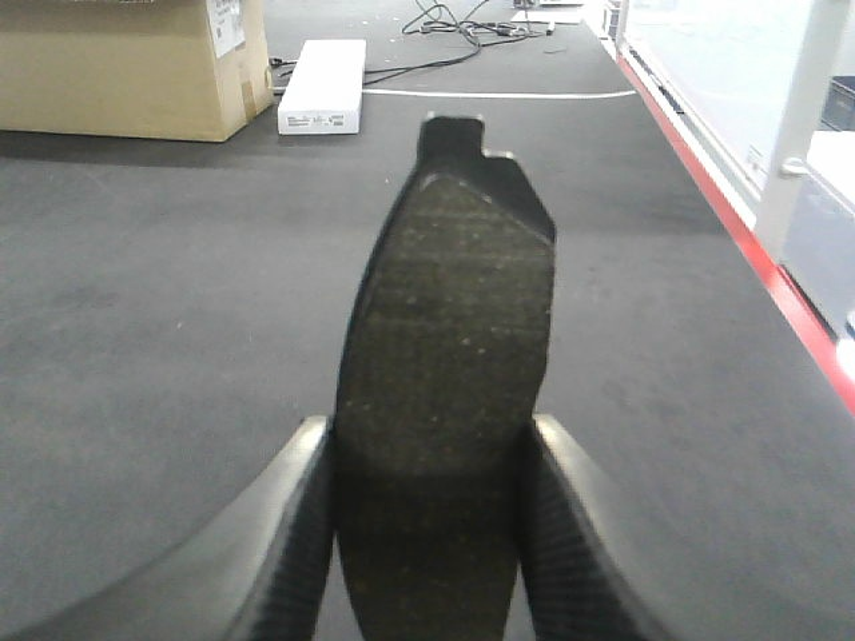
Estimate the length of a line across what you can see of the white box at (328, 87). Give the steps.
Actual size ~ 13.6 cm
Endpoints: (287, 87), (361, 87)
Size in the image = 361 - 287 = 74 px
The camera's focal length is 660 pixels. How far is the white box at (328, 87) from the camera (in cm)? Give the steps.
Distance = focal length * actual size / size in the image = 660 * 13.6 / 74 = 121.3 cm
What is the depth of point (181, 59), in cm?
104.6
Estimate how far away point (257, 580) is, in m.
0.074
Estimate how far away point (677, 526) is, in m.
0.448
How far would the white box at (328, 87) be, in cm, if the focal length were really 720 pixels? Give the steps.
Distance = focal length * actual size / size in the image = 720 * 13.6 / 74 = 132.3 cm
